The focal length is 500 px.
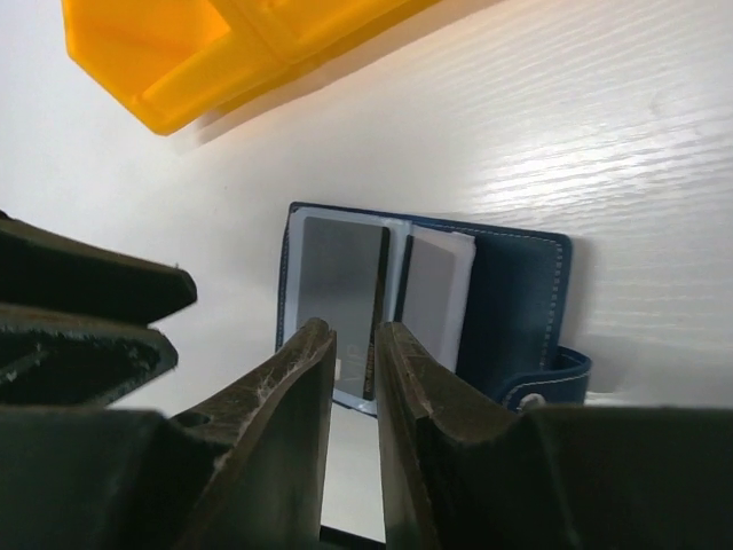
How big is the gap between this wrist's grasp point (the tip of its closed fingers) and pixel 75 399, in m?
0.09

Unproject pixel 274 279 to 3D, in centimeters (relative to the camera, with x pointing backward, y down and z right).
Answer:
(-29.8, 0.2, -5.6)

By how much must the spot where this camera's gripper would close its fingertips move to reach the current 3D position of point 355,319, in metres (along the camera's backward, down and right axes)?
(-0.099, 0.004, -0.001)

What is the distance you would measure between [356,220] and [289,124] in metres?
0.08

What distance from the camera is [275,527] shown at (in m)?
0.07

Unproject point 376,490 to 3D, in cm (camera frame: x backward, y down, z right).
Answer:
(-26.0, 11.4, 0.5)

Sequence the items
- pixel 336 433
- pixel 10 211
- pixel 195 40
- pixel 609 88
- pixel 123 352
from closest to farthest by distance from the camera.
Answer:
pixel 123 352, pixel 609 88, pixel 336 433, pixel 195 40, pixel 10 211

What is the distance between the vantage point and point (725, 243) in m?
0.16

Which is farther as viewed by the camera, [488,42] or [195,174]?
[195,174]

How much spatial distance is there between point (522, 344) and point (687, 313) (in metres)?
0.06

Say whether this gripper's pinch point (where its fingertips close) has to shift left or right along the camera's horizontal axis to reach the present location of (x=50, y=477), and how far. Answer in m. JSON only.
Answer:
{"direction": "left", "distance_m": 0.016}

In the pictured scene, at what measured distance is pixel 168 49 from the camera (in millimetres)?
310

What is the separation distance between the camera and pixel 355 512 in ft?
0.89

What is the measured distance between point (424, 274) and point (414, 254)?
0.01m

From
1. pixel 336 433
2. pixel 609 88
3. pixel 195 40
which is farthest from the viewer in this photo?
pixel 195 40

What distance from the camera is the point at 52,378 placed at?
152 millimetres

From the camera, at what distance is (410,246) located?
0.23m

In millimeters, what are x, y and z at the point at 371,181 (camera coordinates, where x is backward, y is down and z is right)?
(-249, -47, 3)

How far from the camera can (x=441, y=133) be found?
0.22 metres

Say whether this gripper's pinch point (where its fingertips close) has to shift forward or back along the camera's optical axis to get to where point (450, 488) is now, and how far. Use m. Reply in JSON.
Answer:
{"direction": "back", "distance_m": 0.098}

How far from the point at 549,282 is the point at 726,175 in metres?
0.07

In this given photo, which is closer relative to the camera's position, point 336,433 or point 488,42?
point 488,42

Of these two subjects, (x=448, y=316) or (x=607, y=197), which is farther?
(x=448, y=316)

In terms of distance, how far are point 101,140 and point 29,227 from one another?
0.870 ft

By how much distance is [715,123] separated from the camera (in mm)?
162

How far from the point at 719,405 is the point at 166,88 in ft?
0.99

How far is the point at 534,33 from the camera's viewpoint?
196 mm
